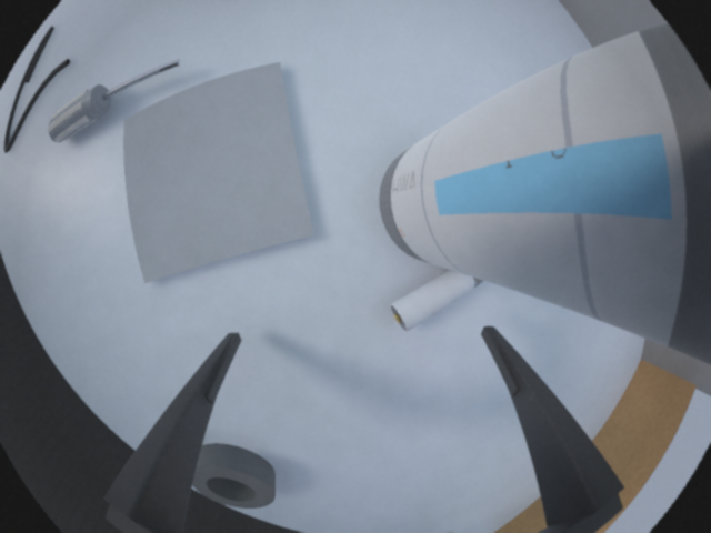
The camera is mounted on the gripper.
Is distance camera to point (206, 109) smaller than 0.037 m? No.
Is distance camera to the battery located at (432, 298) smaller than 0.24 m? Yes.
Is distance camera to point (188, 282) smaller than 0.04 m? No.
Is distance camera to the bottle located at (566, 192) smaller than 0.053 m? Yes.
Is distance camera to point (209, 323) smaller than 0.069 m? No.
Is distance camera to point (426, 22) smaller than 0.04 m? No.
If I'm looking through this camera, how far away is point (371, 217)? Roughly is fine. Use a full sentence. The distance from the camera to point (371, 217) is 0.10 m.
